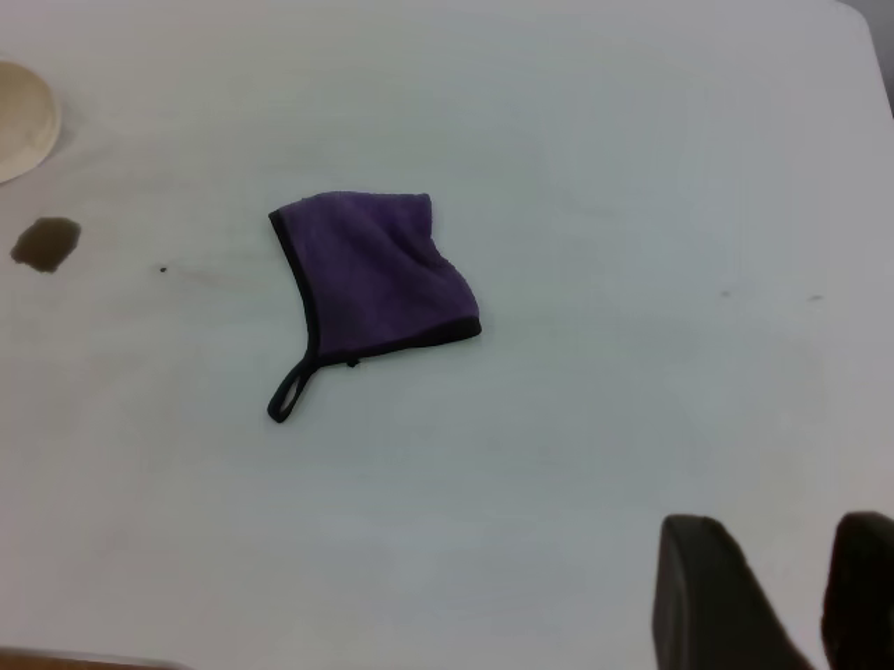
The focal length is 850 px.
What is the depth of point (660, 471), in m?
0.501
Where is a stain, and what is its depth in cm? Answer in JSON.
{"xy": [45, 244], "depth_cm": 57.3}
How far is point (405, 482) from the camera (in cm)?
49.4
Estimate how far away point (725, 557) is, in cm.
10.9
